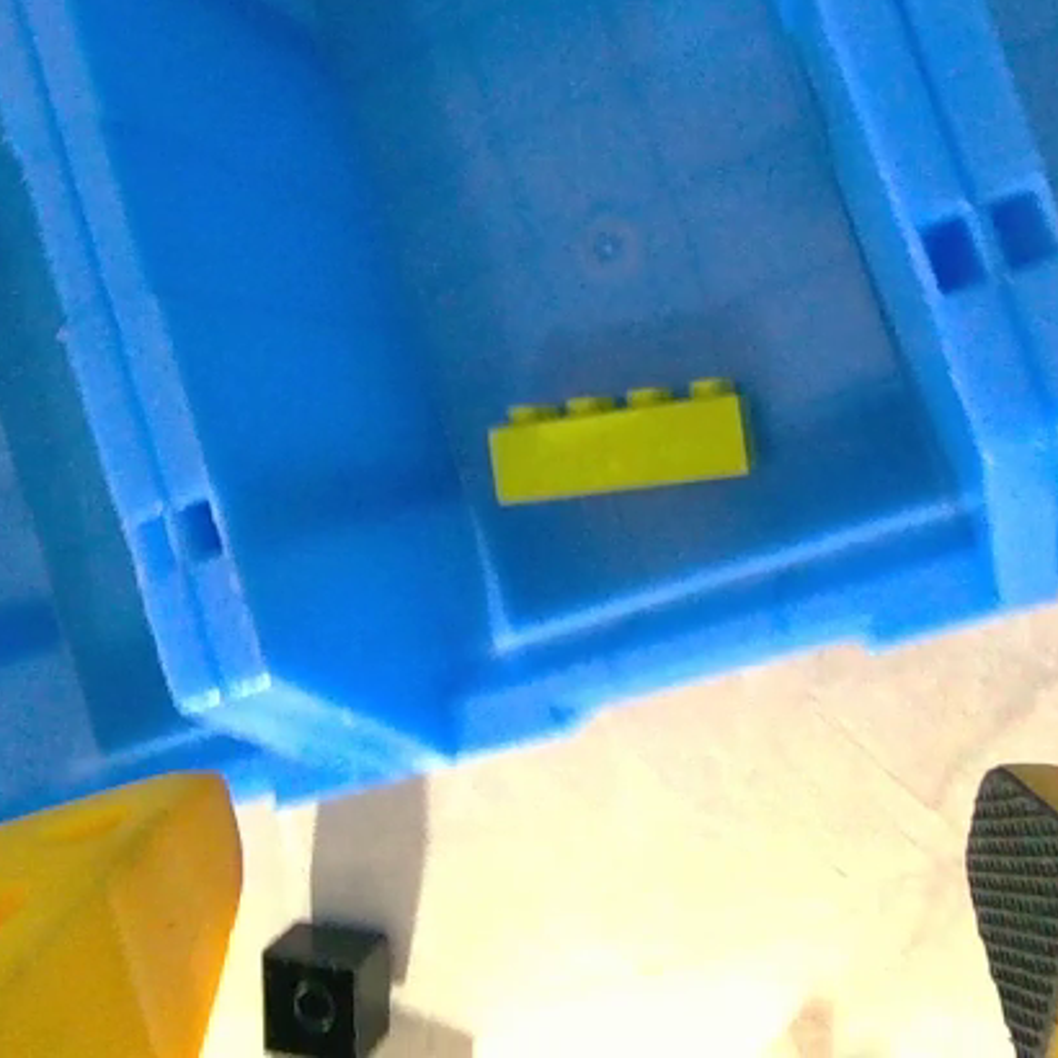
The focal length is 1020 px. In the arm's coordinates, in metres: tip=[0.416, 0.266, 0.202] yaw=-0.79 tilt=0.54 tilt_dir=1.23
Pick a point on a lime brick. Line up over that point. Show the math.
Lime brick: pixel (620, 445)
Spot straight below the gripper: (760, 614)
Error right in the picture ≈ -0.036 m
Error up in the picture ≈ 0.038 m
Picture right, in the arm's axes = (cos(yaw), sin(yaw)) = (cos(-0.79), sin(-0.79)) = (0.704, -0.710)
Picture up, in the arm's axes = (-sin(yaw), cos(yaw)) = (0.710, 0.704)
Move = error right · picture right + error up · picture up = -0.036 · (0.704, -0.710) + 0.038 · (0.710, 0.704) = (0.002, 0.052) m
Target = tip + move = (0.416, 0.266) + (0.002, 0.052) = (0.418, 0.318) m
Length of the move = √(0.002² + 0.052²) = 0.052 m
Lined up before moving (within 0.02 m)? 0.052 ≥ 0.02, so no
